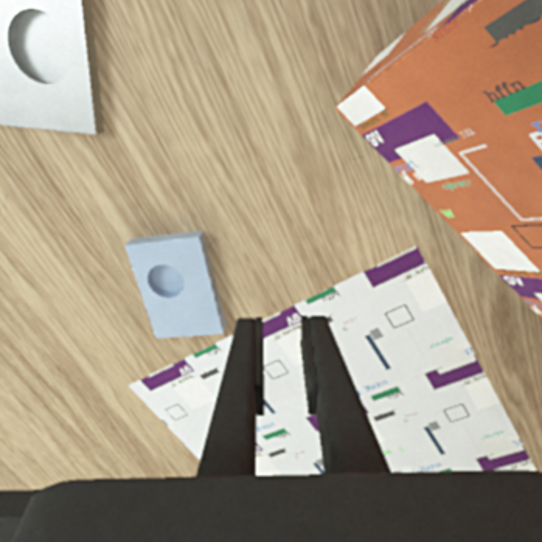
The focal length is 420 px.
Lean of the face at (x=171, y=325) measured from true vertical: 90°
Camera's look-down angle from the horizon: 62°
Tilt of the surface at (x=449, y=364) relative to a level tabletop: 0°
